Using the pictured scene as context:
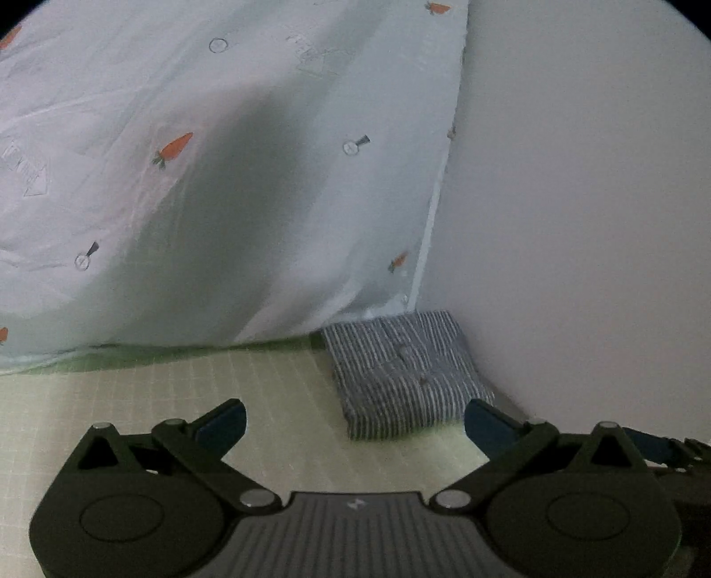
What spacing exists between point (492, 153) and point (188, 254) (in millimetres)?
548

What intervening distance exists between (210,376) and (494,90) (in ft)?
2.433

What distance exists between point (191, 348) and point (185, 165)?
33.4 cm

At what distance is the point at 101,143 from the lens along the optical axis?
314mm

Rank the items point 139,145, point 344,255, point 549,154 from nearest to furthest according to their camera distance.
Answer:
point 139,145, point 549,154, point 344,255

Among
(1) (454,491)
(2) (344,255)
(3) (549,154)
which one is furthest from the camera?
(2) (344,255)

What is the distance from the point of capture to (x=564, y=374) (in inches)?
18.76

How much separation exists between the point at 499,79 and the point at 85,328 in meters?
0.862

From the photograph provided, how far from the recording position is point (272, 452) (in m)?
0.442

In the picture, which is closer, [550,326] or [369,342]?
[550,326]

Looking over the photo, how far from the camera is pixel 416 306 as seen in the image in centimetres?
77.0

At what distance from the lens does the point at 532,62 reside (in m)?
0.379

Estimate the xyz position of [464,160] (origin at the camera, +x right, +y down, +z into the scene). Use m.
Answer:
(0.205, -0.313, 0.568)

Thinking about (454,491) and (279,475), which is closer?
(454,491)

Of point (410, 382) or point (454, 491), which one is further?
point (410, 382)

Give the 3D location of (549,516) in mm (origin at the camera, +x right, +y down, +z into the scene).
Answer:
(37, 38, 48)

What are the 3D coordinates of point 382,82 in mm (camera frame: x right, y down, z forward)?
(39, -396, 443)

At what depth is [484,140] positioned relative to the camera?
1.695 ft

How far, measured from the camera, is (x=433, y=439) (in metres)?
0.520

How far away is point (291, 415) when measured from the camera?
51.4 cm

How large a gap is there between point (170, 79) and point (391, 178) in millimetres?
408

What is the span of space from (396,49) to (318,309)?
502 millimetres

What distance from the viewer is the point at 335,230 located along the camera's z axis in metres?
0.556
